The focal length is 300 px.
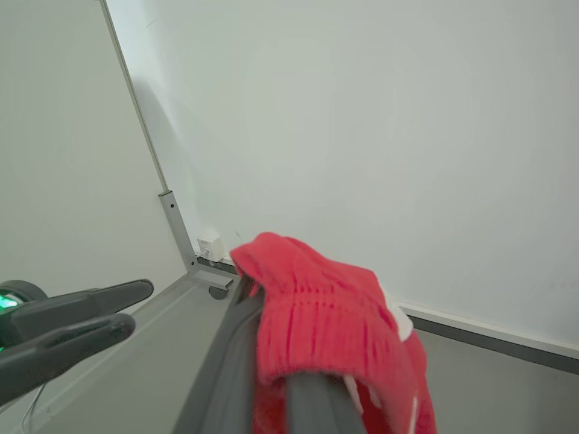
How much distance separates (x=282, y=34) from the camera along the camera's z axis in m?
0.632

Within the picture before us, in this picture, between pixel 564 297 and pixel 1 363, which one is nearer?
pixel 1 363

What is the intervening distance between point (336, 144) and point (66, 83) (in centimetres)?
63.4

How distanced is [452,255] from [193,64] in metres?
0.786

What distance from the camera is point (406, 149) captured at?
0.588m

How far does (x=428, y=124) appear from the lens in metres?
0.549

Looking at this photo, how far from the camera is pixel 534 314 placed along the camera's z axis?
574mm

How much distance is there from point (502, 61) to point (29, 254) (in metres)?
0.973

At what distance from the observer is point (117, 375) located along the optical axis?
0.753 m

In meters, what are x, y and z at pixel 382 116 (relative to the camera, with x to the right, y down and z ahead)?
(0.176, -0.193, 0.589)

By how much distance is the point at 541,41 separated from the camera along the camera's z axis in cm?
42.3

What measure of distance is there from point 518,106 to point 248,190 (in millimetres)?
638

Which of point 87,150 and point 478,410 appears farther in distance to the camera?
point 87,150

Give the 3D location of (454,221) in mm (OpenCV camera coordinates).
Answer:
(323, 9, 592)

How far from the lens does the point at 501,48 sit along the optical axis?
0.453 metres

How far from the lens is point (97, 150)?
738mm

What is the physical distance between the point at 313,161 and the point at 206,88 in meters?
0.365

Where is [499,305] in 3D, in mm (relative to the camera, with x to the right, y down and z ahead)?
(435, 185, 609)

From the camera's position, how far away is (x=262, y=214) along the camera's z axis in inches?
35.23

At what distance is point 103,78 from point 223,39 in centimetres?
32.1

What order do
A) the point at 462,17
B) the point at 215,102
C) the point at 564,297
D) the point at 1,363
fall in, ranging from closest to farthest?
the point at 1,363
the point at 462,17
the point at 564,297
the point at 215,102

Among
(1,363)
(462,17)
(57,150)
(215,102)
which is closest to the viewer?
(1,363)

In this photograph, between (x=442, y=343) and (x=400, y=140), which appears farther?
(x=442, y=343)
